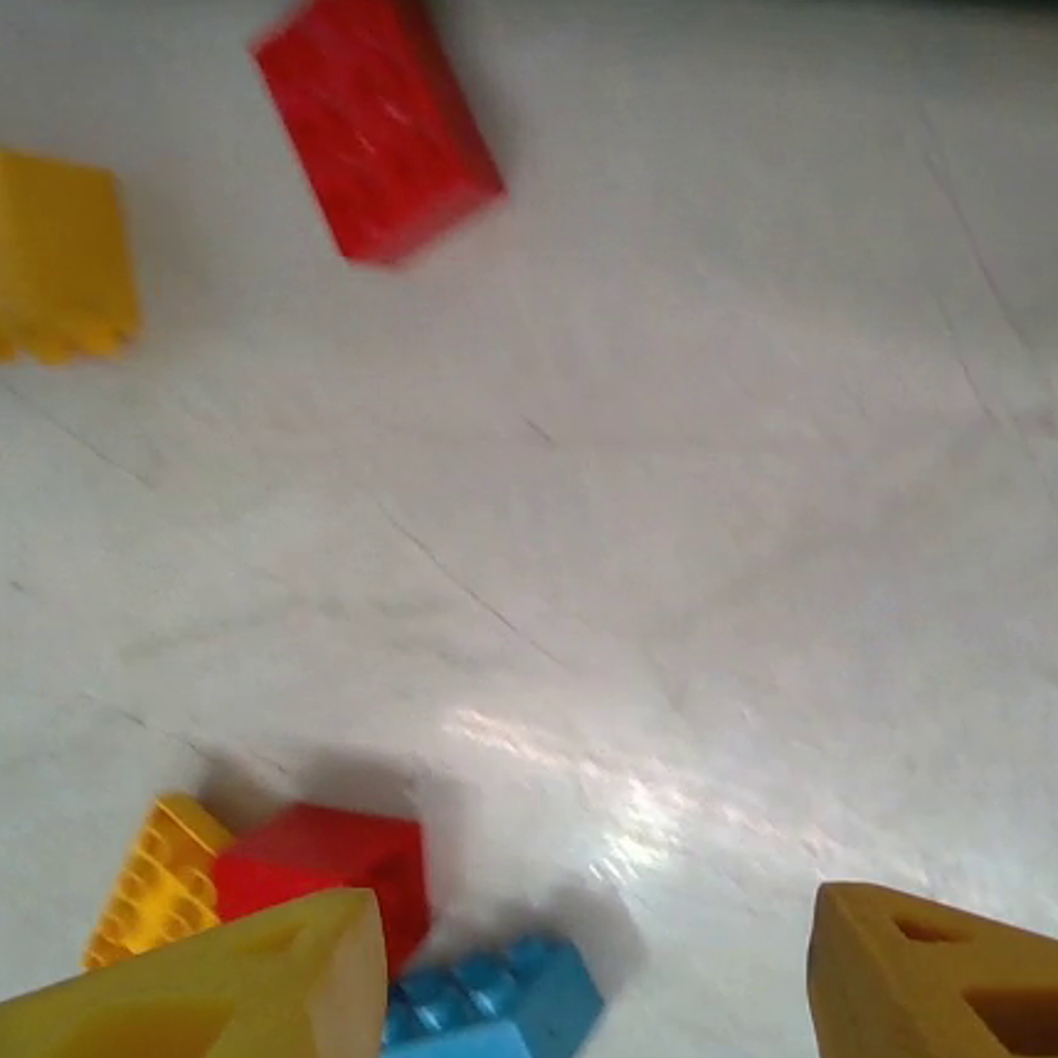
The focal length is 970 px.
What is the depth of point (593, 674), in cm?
21.2
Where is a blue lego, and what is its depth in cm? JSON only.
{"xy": [482, 1034], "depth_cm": 20.3}
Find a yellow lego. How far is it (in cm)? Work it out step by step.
Pixel: (23, 245)
Edge pixels: (6, 151), (40, 358)
Span in pixels = sqrt((40 - 6)^2 + (358 - 151)^2) = 210 px
Real span: about 4.4 cm
Depth = focal length * real span / span in pixels = 970 * 4.4 / 210 = 20.3 cm
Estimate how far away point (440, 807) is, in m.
0.235
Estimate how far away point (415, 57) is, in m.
0.183
